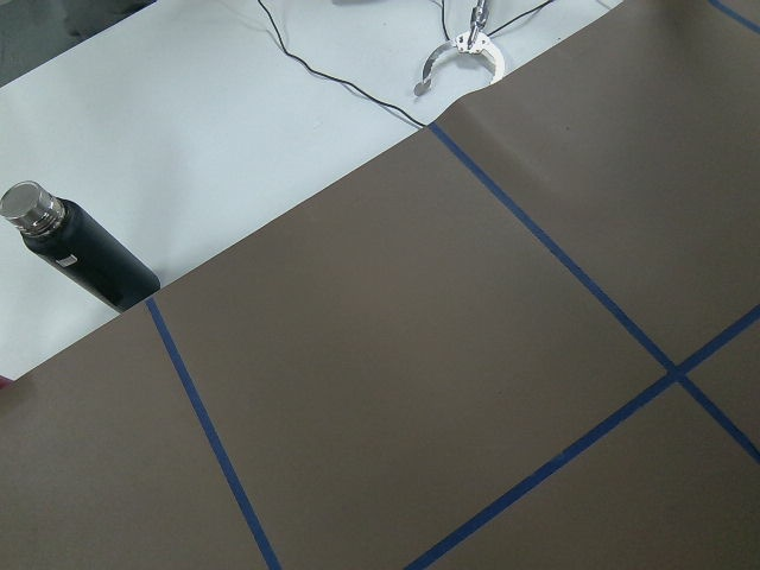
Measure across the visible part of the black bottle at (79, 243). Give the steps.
Physical span ≈ 6.9 cm
Endpoints: (58, 269), (97, 222)
Span in pixels = √((97 - 58)² + (269 - 222)²) = 61 px
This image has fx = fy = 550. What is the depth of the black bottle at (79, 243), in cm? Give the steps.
Distance = focal length · physical span / span in pixels = 550 · 6.9 / 61 = 62.2 cm
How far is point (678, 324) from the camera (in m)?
0.529
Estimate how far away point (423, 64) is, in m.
0.880
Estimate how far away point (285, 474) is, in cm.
52.5
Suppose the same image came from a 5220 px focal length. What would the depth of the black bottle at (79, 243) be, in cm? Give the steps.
Distance = focal length · physical span / span in pixels = 5220 · 6.9 / 61 = 590.5 cm
